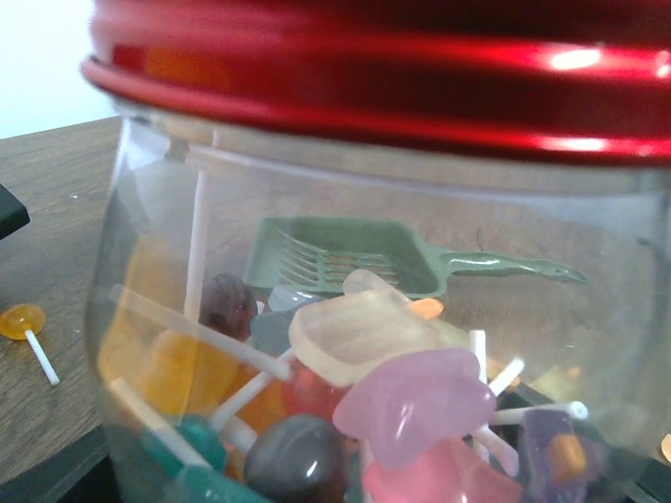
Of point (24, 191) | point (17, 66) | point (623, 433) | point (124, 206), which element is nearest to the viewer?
point (623, 433)

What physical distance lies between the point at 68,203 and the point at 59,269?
9.3cm

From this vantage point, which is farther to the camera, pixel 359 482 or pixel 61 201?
pixel 61 201

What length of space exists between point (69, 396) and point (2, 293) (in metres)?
0.082

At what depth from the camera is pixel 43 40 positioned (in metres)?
0.448

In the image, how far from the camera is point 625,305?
230 millimetres

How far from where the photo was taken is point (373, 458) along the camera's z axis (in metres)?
0.066

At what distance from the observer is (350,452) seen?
2.65 inches

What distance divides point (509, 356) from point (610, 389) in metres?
0.042

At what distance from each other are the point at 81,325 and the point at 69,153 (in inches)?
10.61

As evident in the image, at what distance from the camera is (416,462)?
0.065 meters

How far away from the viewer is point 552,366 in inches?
7.13

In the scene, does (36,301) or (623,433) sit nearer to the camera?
(623,433)

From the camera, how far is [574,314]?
21.7 centimetres

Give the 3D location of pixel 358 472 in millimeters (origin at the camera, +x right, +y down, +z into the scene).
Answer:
(3, 35, 66)

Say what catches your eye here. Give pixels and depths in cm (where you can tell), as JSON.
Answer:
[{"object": "jar", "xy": [157, 262], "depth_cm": 21.6}, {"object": "red lid", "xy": [398, 84]}]

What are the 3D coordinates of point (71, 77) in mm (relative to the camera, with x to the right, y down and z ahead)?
(-323, -215, 489)

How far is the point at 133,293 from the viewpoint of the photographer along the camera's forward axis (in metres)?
0.193
